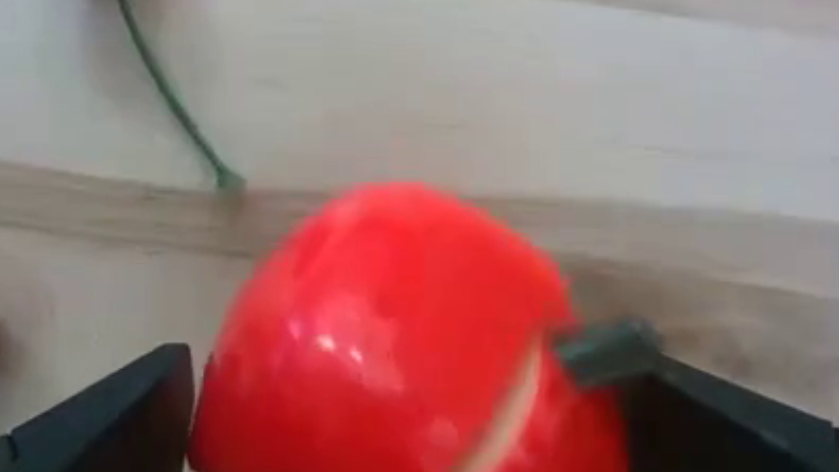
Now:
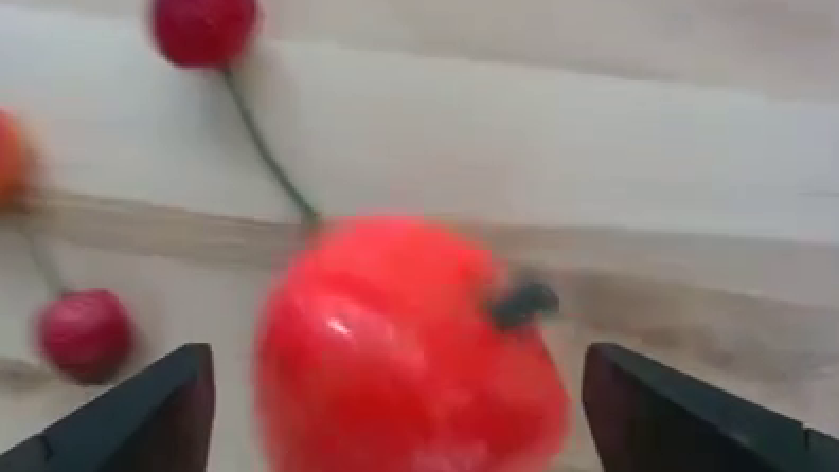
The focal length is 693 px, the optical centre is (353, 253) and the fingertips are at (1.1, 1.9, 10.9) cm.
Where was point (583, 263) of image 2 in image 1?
[572, 246]
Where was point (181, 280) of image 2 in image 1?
[55, 264]
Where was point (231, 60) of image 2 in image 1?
out of view
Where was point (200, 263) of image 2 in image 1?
[80, 242]
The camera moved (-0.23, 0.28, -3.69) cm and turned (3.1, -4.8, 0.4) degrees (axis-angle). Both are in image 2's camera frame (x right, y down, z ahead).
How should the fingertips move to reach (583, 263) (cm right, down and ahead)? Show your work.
Match in image 1: (572, 246)
Lens distortion: small
Corrected for the turn = (572, 246) rotated by (-3.1, 4.8, -0.4) degrees = (638, 282)
Parallax in x = 638 - 583 = 55 px
Pixels from centre = 638 - 353 = 285 px
Depth = (focal length × move right - pixels from centre × move ahead) / parallax = (693 × (-0.23) - 285 × (-3.69)) / 55 = (-159.39 - (-1051.65)) / 55 = 892.26 / 55 = 16.2 cm
Right of the camera = (x - centre x) × depth / focal length = (583 - 353) × 16.2 / 693 = 5.4 cm
Down from the camera = (y - centre y) × depth / focal length = (263 - 253) × 16.2 / 693 = 0.2 cm
Offset = (right, down, depth) - fingertips = (5.4, 0.2, 16.2) - (1.1, 1.9, 10.9) = (4.3, -1.7, 5.3) cm
If I closed now, would that point be between the fingertips? no
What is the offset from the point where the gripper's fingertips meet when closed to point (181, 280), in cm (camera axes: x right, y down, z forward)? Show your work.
Match in image 1: (55, 264)
Lens distortion: small
Corrected for the turn = (55, 264) rotated by (-3.1, 4.8, -0.4) degrees = (121, 302)
Parallax in x = 121 - 181 = -60 px
Pixels from centre = 121 - 353 = -232 px
Depth = (focal length × move right - pixels from centre × move ahead) / parallax = (693 × (-0.23) - (-232) × (-3.69)) / (-60) = (-159.39 - 856.08) / (-60) = -1015.47 / (-60) = 16.9 cm
Right of the camera = (x - centre x) × depth / focal length = (181 - 353) × 16.9 / 693 = -4.2 cm
Down from the camera = (y - centre y) × depth / focal length = (280 - 253) × 16.9 / 693 = 0.7 cm
Offset = (right, down, depth) - fingertips = (-4.2, 0.7, 16.9) - (1.1, 1.9, 10.9) = (-5.3, -1.2, 6.0) cm
If I closed now, would that point be between the fingertips? no
